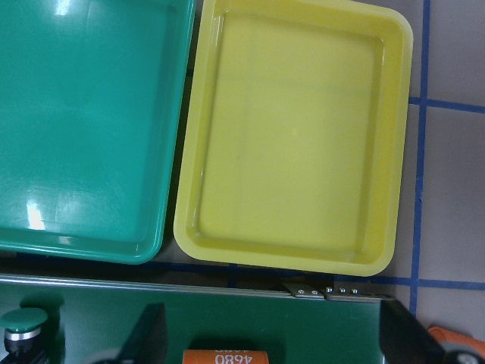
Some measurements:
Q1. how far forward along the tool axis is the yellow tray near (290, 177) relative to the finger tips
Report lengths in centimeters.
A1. approximately 28.6 centimeters

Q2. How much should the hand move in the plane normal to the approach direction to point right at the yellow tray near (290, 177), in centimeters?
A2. right 4.5 centimeters, up 3.2 centimeters

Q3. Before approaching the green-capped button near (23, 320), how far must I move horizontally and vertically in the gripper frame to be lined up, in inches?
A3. left 8.6 inches, down 3.5 inches

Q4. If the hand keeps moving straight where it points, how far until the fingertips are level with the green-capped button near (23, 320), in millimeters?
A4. approximately 157 millimeters

